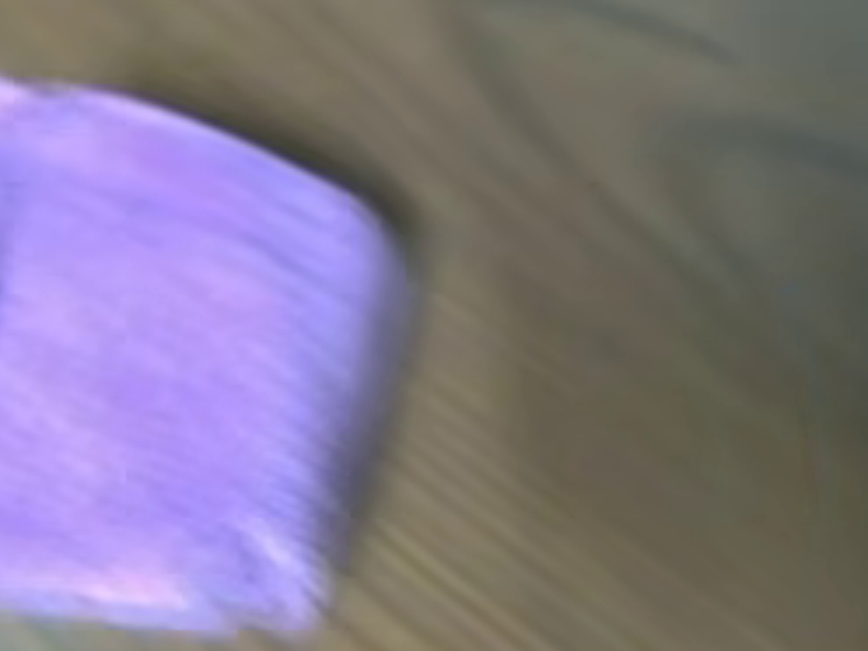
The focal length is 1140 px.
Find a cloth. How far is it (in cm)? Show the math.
Position in the image: (64, 337)
Edge pixels: (25, 609), (96, 93)
Apparent size = sqrt((96 - 25)**2 + (609 - 93)**2) = 521 px
True size ~ 13.0 cm
Distance from the camera = focal length * true size / apparent size = 1140 * 13.0 / 521 = 28.4 cm
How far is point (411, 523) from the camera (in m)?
0.33
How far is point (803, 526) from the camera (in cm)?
34.9
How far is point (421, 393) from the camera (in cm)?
34.0
